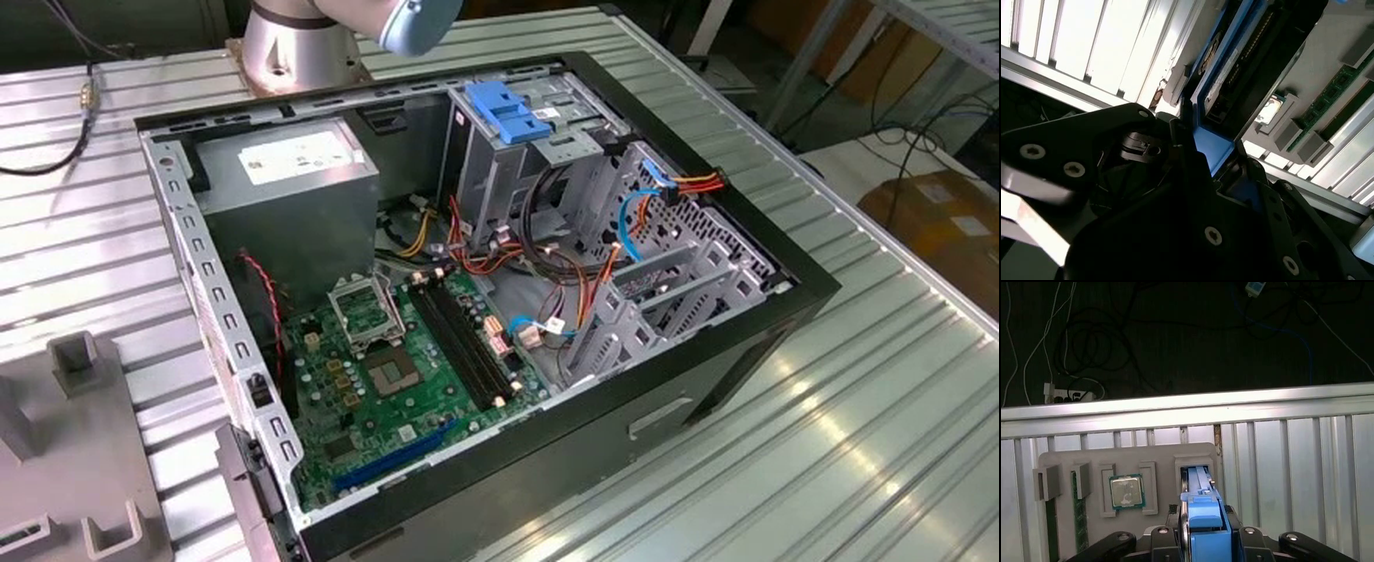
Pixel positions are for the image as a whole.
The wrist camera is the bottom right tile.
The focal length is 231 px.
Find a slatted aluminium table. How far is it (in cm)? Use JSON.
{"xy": [1292, 468], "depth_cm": 27.7}
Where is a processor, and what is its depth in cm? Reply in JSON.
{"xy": [1126, 492], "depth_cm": 25.5}
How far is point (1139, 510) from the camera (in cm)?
26.7
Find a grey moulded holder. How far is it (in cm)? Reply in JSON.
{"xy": [1135, 453], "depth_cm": 26.7}
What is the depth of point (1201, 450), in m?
0.267
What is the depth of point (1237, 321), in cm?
109.6
